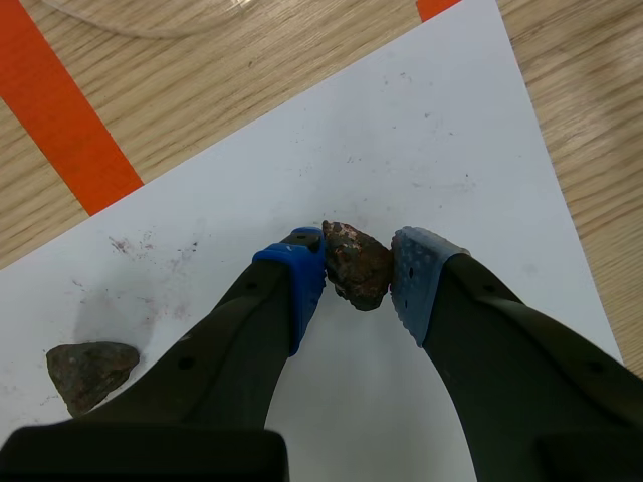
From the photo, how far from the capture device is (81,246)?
124 millimetres

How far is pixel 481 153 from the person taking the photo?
0.419ft

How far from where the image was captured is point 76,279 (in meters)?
0.127

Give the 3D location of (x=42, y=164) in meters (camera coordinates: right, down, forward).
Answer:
(-0.084, -0.025, 0.117)

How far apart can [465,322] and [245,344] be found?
0.053 metres

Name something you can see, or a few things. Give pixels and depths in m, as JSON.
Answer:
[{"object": "white paper sheet", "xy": [433, 130], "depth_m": 0.124}]

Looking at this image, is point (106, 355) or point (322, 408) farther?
point (322, 408)

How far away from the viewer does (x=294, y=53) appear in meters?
0.115

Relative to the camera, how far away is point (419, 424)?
15.4cm

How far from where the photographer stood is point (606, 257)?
142 mm

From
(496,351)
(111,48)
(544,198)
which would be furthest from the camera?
(544,198)

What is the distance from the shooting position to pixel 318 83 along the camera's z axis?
118 millimetres

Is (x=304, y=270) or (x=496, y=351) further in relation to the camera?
(x=304, y=270)

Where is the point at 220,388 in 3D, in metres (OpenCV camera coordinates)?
(-0.020, 0.027, 0.075)

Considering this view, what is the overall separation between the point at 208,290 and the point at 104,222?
0.038 m

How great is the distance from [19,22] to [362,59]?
0.095 m

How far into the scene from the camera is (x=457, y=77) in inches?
4.75
